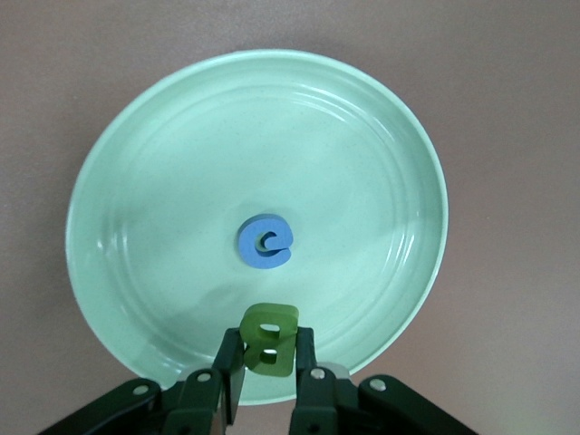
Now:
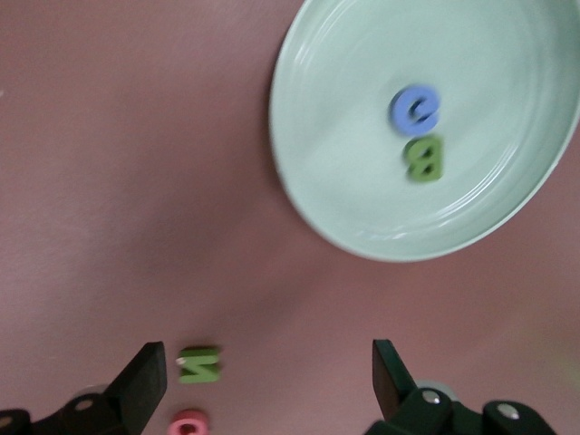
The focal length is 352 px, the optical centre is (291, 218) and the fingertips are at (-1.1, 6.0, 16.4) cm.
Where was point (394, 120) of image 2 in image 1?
[239, 249]
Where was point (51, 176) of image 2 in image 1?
out of view
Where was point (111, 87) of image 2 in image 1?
out of view
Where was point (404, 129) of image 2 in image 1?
[253, 259]
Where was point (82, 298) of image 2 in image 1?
out of view
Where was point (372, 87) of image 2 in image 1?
[217, 210]
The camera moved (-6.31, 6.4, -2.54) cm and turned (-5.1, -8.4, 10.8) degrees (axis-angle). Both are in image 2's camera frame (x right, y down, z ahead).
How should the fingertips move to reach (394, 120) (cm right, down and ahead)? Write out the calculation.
Match in image 1: (239, 249)
Lens distortion: small
Corrected for the turn = (239, 249) rotated by (5.1, 8.4, -10.8) degrees = (295, 222)
Shift in y = 222 - 120 = 102 px
Pixels from centre = 222 - 218 = 4 px
Depth = (focal length * move down - pixels from centre * move ahead) / shift = (352 * 6.4 - 4 * (-2.54)) / 102 = (2252.8 - (-10.16)) / 102 = 2262.96 / 102 = 22.2 cm
Right of the camera = (x - centre x) * depth / focal length = (394 - 291) * 22.2 / 352 = 6.5 cm
Down from the camera = (y - centre y) * depth / focal length = (120 - 218) * 22.2 / 352 = -6.2 cm
Offset = (right, down, depth) - fingertips = (6.5, -6.2, 22.2) - (-1.1, 6.0, 16.4) = (7.6, -12.2, 5.8) cm
Between the fingers? no
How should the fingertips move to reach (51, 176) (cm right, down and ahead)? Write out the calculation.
Match in image 1: out of view, so can't triangulate
Depth by eye ≈ 21.7 cm
Right of the camera ≈ -15.0 cm
Down from the camera ≈ -2.7 cm
Offset = (right, down, depth) - fingertips = (-15.0, -2.7, 21.7) - (-1.1, 6.0, 16.4) = (-13.9, -8.7, 5.3) cm
Between the fingers? no
